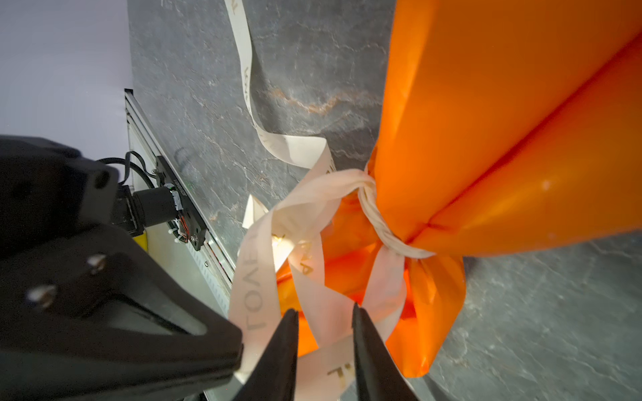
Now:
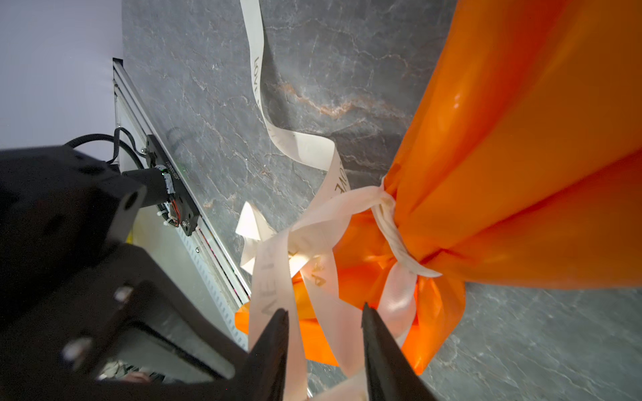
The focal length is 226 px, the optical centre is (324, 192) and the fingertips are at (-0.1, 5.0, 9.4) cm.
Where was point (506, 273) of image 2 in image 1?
[488, 240]
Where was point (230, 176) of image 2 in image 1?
[231, 186]
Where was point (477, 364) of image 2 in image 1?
[490, 358]
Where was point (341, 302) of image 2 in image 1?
[326, 289]
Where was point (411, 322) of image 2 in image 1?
[401, 309]
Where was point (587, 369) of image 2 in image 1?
[610, 354]
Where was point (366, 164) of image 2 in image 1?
[355, 157]
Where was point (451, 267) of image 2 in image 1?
[435, 242]
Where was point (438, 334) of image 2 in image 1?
[439, 325]
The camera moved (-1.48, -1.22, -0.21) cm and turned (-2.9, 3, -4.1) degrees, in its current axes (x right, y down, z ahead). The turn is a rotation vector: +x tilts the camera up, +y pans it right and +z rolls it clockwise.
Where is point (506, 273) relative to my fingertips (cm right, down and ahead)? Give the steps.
Same point in image 1: (488, 240)
Lens distortion: small
Without the rotation = (488, 240) rotated by (2.9, -3, 4.1) degrees = (466, 237)
Shift in x = 466 - 506 = -40 px
Pixels from centre = 466 - 324 = 142 px
Depth = (focal length * move right - pixels from centre * move ahead) / shift = (226 * (-1.48) - 142 * (-0.21)) / (-40) = (-334.48 - (-29.82)) / (-40) = -304.66 / (-40) = 7.6 cm
Right of the camera = (x - centre x) * depth / focal length = (506 - 324) * 7.6 / 226 = 6.1 cm
Down from the camera = (y - centre y) * depth / focal length = (273 - 192) * 7.6 / 226 = 2.7 cm
From the fingertips = (right, down, depth) - fingertips = (6.1, 2.7, 7.6) - (-0.1, 5.0, 9.4) = (6.2, -2.3, -1.8) cm
Between the fingers? no
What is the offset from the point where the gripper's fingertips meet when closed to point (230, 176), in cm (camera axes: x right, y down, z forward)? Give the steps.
Same point in image 1: (231, 186)
Lens distortion: small, but non-square pixels can throw off triangulation
Depth ≈ 29.4 cm
Right of the camera = (x - centre x) * depth / focal length = (230 - 324) * 29.4 / 226 = -12.2 cm
Down from the camera = (y - centre y) * depth / focal length = (176 - 192) * 29.4 / 226 = -2.1 cm
From the fingertips = (right, down, depth) - fingertips = (-12.2, -2.1, 29.4) - (-0.1, 5.0, 9.4) = (-12.1, -7.1, 20.0) cm
Between the fingers? no
